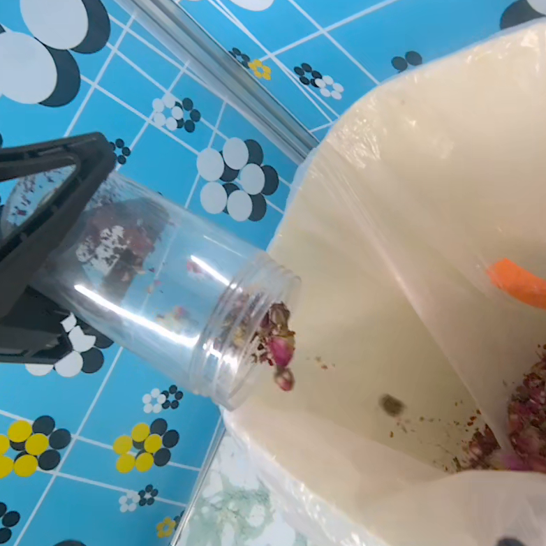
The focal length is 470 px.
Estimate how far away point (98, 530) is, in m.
0.692
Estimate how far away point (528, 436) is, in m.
0.332
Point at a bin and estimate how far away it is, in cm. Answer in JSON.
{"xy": [449, 130], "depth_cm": 26.6}
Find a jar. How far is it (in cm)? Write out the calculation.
Pixel: (159, 296)
Edge pixels: (77, 221), (257, 343)
Span in pixels = √((257 - 77)² + (343 - 221)²) = 217 px
Real span ≈ 9.1 cm
Distance = focal length · real span / span in pixels = 470 · 9.1 / 217 = 19.7 cm
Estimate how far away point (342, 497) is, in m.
0.173
